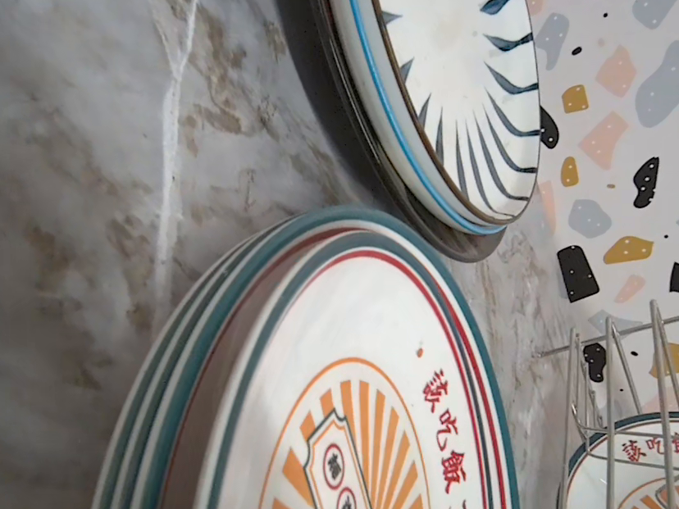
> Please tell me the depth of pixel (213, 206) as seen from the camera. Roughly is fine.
Around 17 cm.
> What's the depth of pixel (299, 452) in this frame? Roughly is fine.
Around 15 cm.
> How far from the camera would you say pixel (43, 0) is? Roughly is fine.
Around 14 cm.
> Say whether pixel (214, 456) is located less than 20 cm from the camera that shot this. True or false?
True.
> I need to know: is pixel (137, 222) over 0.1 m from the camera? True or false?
True.
